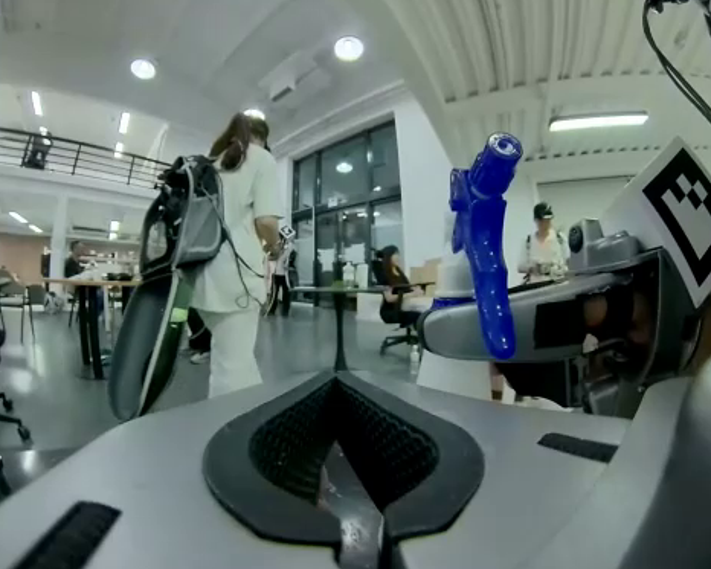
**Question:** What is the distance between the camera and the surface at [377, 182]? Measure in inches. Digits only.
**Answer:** 198.4

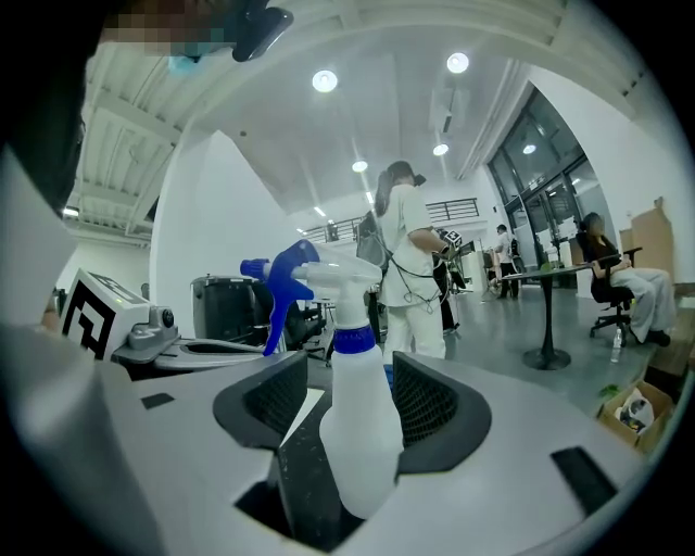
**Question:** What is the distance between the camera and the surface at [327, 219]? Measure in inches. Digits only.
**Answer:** 268.8

